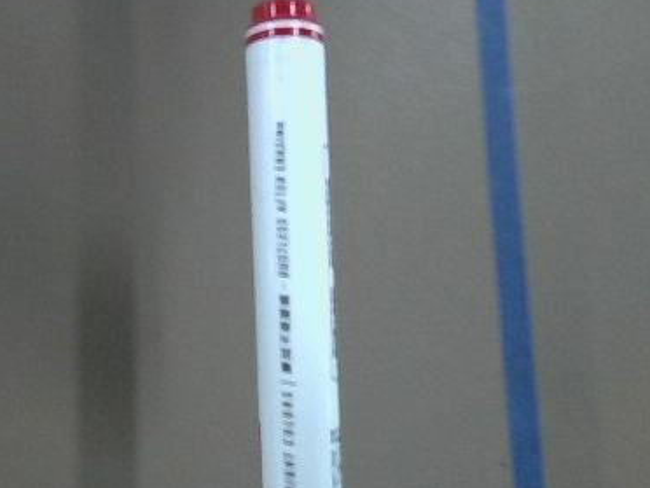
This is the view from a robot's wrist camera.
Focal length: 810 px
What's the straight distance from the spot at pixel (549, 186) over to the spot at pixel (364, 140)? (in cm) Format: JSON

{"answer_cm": 6.2}

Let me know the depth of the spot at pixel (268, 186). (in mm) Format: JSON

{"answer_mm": 140}

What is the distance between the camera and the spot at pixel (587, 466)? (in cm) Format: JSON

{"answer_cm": 26.0}

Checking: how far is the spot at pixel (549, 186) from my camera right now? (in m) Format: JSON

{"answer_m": 0.267}

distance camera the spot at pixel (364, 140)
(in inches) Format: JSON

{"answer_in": 10.1}

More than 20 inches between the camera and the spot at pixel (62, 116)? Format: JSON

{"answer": false}

